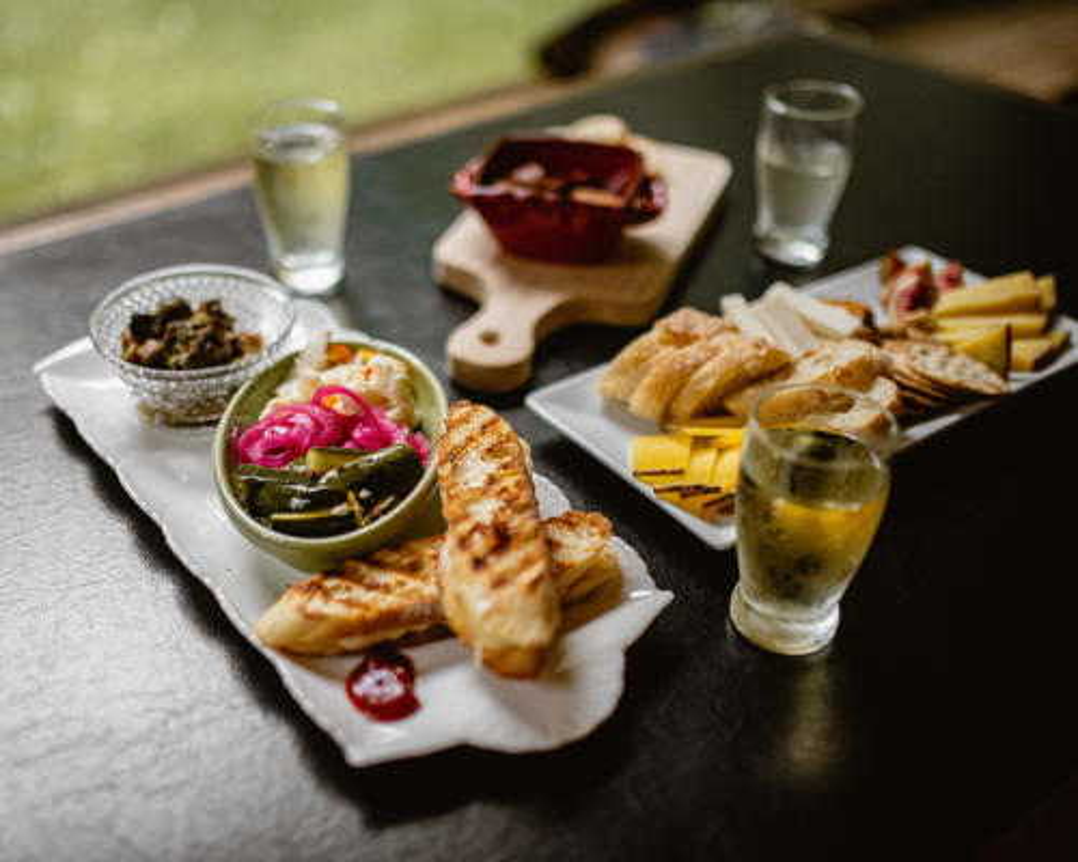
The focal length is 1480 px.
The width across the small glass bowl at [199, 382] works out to 4.2 inches.
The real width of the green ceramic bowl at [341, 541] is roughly 4.3 inches.
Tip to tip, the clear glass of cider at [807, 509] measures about 4.6 inches.
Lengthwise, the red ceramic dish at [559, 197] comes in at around 5.3 inches.
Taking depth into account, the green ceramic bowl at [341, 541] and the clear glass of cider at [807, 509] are 8.2 inches apart.
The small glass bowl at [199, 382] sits 30.3 inches from the camera.
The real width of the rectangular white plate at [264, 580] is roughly 5.7 inches.
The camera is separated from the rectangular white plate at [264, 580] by 27.1 inches.
